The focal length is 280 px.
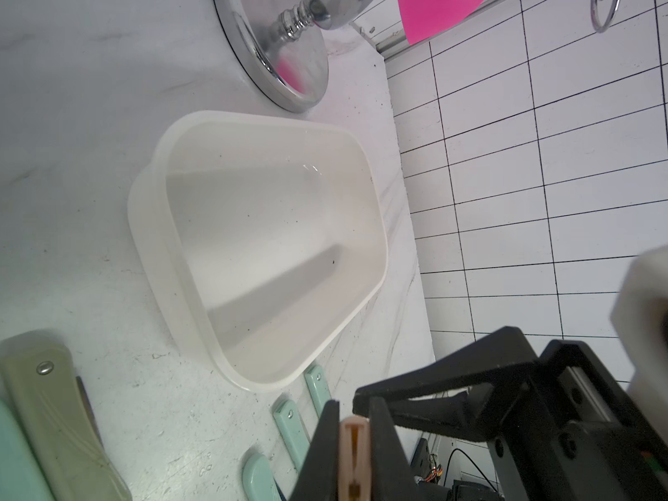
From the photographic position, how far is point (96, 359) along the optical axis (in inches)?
6.22

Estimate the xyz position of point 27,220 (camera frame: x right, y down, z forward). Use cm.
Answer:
(-15.0, -1.4, 14.3)

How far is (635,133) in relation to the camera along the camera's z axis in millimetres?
456

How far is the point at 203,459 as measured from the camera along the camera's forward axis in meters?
0.20

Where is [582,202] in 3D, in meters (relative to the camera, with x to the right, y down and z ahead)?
(0.457, -0.083, 0.501)

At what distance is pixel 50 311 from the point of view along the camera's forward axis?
14.6 cm

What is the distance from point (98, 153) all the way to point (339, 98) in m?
0.34

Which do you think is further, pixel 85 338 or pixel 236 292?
pixel 236 292

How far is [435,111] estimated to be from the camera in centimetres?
61.1

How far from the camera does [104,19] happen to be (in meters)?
0.18

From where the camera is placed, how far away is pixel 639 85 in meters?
0.45

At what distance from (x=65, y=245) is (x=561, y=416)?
251 millimetres

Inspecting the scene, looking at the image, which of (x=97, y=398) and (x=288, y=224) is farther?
(x=288, y=224)

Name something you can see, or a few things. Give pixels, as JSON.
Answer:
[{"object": "storage box", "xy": [147, 234]}]

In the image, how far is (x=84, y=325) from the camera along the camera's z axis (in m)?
0.16

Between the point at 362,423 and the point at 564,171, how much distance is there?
630 millimetres

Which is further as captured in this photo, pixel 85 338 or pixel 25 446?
pixel 85 338

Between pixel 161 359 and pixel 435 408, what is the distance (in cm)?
16.8
